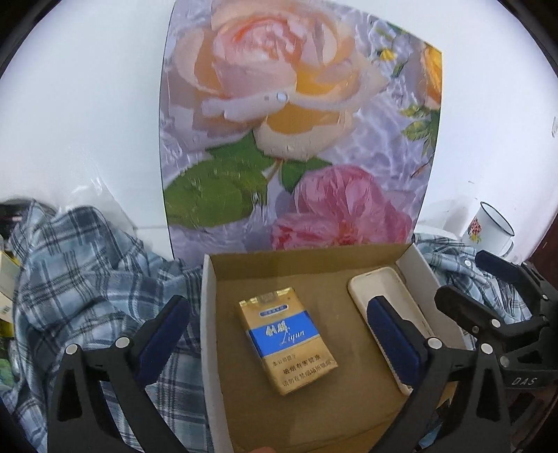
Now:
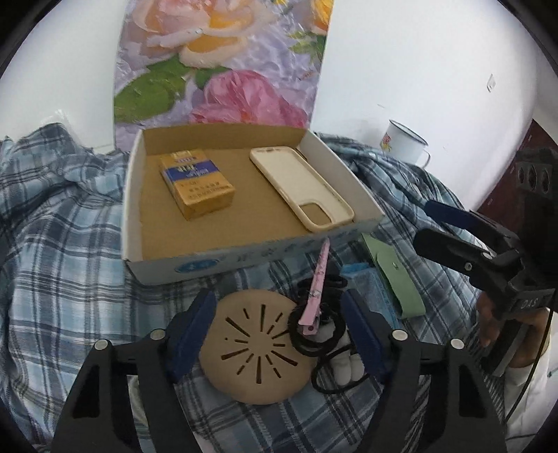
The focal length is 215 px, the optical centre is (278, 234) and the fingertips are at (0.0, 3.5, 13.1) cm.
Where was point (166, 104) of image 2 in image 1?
[241, 209]
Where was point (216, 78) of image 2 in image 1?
[311, 178]
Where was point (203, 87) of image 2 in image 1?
[292, 189]
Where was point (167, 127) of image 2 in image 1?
[245, 251]
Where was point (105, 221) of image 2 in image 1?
[172, 377]
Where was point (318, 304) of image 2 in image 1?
out of view
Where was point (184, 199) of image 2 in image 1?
[278, 383]
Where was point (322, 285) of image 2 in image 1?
out of view
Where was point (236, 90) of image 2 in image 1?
[337, 195]
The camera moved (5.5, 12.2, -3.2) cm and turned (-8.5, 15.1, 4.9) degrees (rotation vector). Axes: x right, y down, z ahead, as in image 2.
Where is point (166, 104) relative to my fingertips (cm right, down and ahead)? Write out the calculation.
Same point in image 1: (241, 209)
Lens distortion: too large to triangulate
Estimated depth ≈ 21.1 cm
Right of the camera ≈ -14.5 cm
Down from the camera ≈ -16.9 cm
From the fingertips = (right, down, depth) − fingertips = (-14.5, -16.9, 21.1) − (0.0, 3.5, 13.1) = (-14.5, -20.4, 8.0) cm
Would closing now pinch that exact spot? no
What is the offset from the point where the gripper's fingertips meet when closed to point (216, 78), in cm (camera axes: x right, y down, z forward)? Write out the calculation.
Same point in image 1: (311, 178)
Lens distortion: too large to triangulate
Estimated depth ≈ 21.7 cm
Right of the camera ≈ -8.1 cm
Down from the camera ≈ -20.4 cm
From the fingertips = (right, down, depth) − fingertips = (-8.1, -20.4, 21.7) − (0.0, 3.5, 13.1) = (-8.1, -23.9, 8.6) cm
Would closing now pinch that exact spot? no
